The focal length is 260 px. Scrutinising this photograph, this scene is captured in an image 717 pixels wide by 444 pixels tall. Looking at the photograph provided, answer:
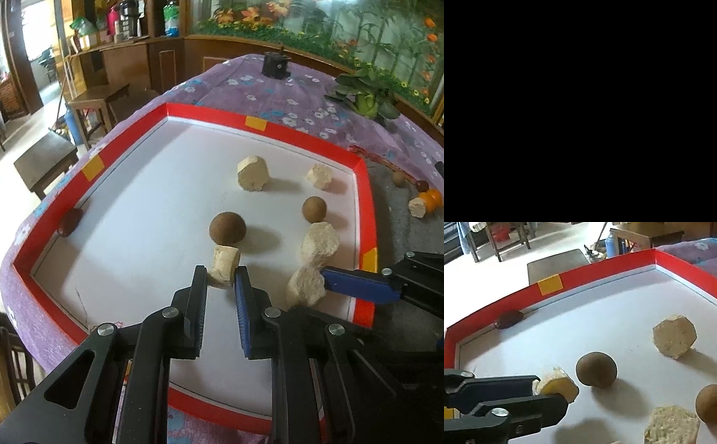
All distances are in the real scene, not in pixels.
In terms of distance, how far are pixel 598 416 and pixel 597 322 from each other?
0.332 feet

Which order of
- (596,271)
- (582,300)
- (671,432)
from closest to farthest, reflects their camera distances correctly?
(671,432), (582,300), (596,271)

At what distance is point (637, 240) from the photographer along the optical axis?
1.308 m

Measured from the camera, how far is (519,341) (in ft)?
0.778

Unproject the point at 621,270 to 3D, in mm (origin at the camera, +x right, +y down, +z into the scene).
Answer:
(47, -76, 297)

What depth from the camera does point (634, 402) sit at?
153 millimetres

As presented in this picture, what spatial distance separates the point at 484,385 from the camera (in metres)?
0.124

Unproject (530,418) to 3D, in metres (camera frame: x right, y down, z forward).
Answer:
(-0.024, 0.039, 0.112)

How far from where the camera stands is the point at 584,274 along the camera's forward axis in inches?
11.27

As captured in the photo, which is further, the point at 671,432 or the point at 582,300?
the point at 582,300

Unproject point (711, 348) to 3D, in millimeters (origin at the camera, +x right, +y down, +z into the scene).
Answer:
(100, 7, 178)

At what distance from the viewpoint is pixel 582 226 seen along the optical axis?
3.288 metres

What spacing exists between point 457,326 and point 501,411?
0.628 feet

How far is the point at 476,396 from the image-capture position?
12.2 centimetres

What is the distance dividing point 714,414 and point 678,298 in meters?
0.149

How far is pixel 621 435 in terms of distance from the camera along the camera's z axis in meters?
0.136

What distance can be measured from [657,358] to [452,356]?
0.633 feet

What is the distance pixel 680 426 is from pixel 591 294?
0.194 meters

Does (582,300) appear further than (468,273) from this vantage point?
No

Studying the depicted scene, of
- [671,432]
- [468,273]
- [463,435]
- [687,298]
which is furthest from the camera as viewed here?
[468,273]

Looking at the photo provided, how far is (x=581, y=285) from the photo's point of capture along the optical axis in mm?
289

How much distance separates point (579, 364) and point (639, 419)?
51mm

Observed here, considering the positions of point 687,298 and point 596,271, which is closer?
point 687,298
